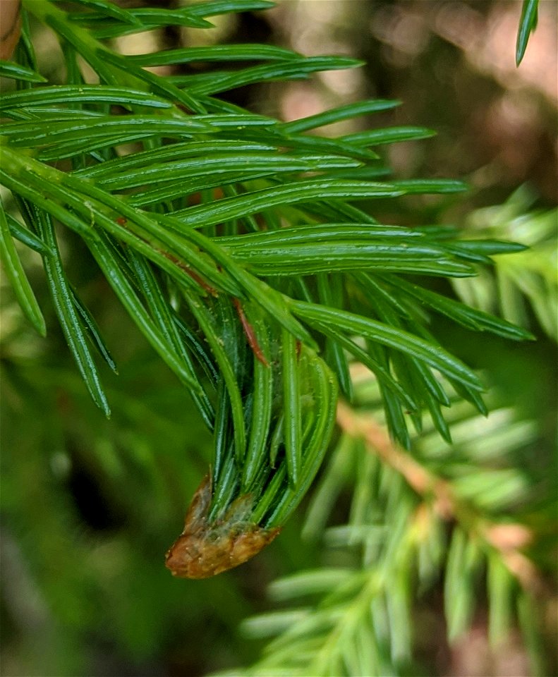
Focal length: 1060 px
Question: Relative to the camera, is the brown branch nearer than the brown scale on bud?
Answer: nope

Question: Relative to the camera, is the spot at (3, 254) nearer than the spot at (499, 157)?
Answer: yep

Question: Relative to the camera, is the spot at (537, 101) nearer than the spot at (59, 529)?
Answer: nope

Question: Tell me how far it is between the brown branch located at (444, 496) and the brown scale on bud located at (216, 538). [cm]
Answer: Straight line: 4.1cm.

Question: What is the true 3D distance from the spot at (499, 157) to the spot at (3, 254)? [cm]
Answer: 8.1cm

